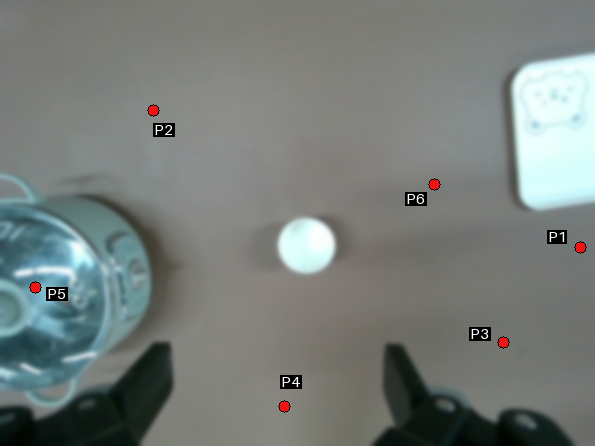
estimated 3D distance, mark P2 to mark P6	45.2 cm
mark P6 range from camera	56.7 cm
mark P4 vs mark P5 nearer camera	Mark P5
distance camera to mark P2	55.1 cm
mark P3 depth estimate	60.0 cm
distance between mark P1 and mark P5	84.4 cm
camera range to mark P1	58.1 cm
